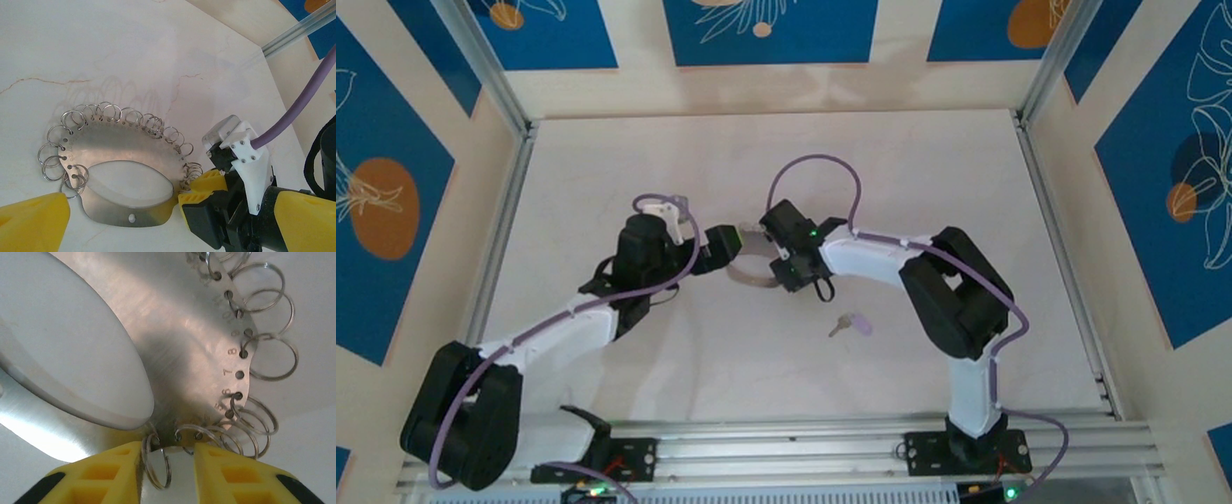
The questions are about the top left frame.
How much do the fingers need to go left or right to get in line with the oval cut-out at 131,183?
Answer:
left 4.4 cm
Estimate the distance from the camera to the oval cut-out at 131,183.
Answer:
23.4 cm
